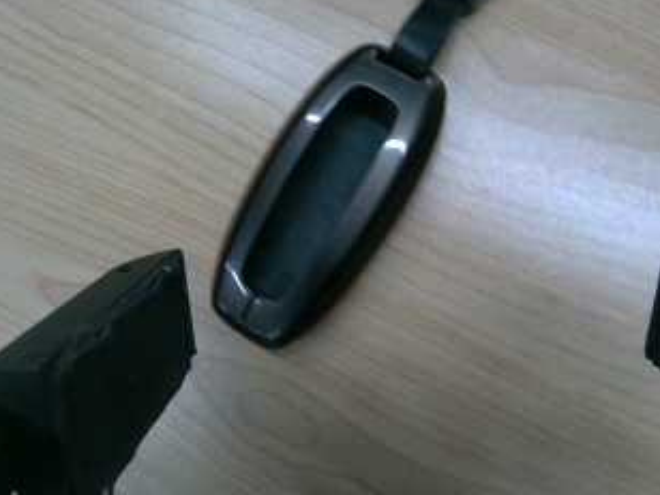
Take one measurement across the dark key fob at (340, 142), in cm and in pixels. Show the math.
True size ≈ 3.8 cm
Endpoints: (294, 116), (415, 185)
Size in pixels = √((415 − 294)² + (185 − 116)²) = 139 px
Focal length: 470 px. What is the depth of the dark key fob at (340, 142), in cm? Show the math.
Depth = focal length × true size ÷ size in pixels = 470 × 3.8 ÷ 139 = 12.8 cm
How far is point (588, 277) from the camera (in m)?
0.131
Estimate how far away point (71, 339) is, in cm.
5.8
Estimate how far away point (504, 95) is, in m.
0.138
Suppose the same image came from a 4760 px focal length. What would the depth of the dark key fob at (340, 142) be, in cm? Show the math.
Depth = focal length × true size ÷ size in pixels = 4760 × 3.8 ÷ 139 = 130.1 cm
